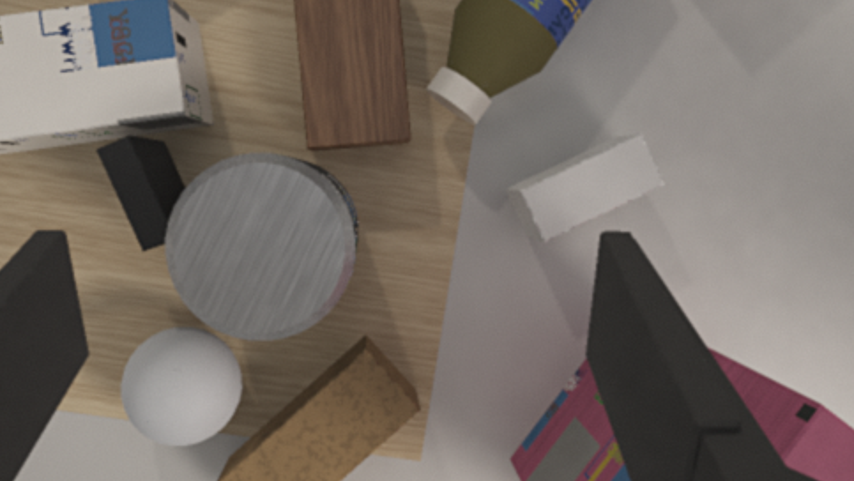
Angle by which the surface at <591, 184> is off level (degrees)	0 deg
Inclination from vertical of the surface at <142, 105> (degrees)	90 deg
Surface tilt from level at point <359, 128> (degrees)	0 deg
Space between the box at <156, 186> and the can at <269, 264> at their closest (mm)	6 millimetres
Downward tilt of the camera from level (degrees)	84 deg
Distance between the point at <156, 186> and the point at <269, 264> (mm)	84 millimetres
